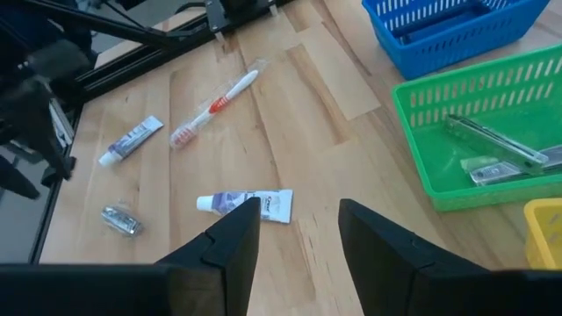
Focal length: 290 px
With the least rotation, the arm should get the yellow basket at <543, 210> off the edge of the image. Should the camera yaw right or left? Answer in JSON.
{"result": "left"}
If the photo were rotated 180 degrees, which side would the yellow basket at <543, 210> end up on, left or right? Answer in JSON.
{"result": "left"}
